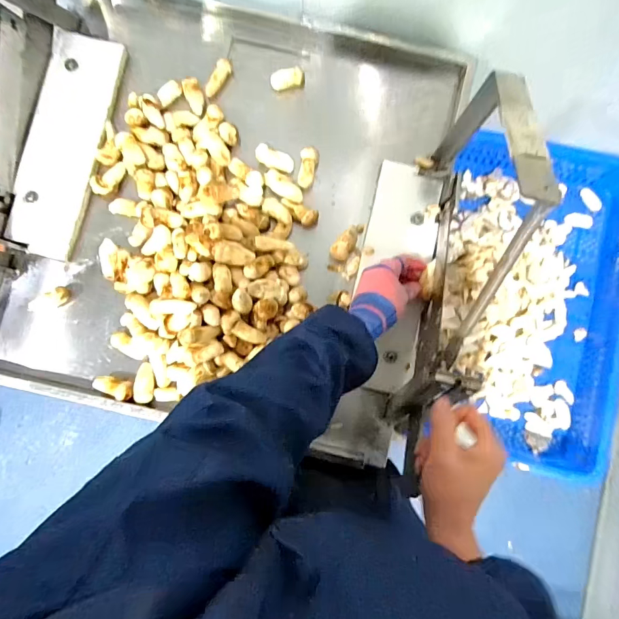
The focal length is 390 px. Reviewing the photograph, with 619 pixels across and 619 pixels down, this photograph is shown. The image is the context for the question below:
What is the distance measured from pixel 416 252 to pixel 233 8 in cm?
44.8

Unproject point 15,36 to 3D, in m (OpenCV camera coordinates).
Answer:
(-0.374, -0.347, 0.497)

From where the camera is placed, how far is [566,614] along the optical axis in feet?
4.210

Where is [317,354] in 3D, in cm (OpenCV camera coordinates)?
(0.8, 4.4, 37.9)

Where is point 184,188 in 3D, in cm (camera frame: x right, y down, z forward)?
(-16.8, -16.4, 52.8)

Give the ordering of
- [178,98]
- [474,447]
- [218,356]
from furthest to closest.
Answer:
[178,98] → [218,356] → [474,447]

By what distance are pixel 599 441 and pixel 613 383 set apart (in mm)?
106

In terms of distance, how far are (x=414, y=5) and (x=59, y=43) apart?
51.3 cm

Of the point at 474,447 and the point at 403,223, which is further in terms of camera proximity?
the point at 403,223

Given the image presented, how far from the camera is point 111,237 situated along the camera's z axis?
0.540 metres

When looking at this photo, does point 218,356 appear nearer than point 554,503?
Yes

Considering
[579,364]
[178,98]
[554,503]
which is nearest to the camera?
[178,98]

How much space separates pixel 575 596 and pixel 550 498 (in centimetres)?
29.0

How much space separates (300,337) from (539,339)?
0.593 meters

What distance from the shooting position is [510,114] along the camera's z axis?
1.082ft

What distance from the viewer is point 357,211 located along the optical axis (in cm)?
57.0

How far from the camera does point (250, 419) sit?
1.039 feet

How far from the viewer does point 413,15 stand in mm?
577

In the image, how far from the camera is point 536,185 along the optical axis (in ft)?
0.907

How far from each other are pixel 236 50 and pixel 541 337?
29.30 inches

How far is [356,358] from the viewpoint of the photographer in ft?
1.316

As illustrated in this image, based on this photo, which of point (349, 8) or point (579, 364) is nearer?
point (349, 8)

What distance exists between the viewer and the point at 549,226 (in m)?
0.811
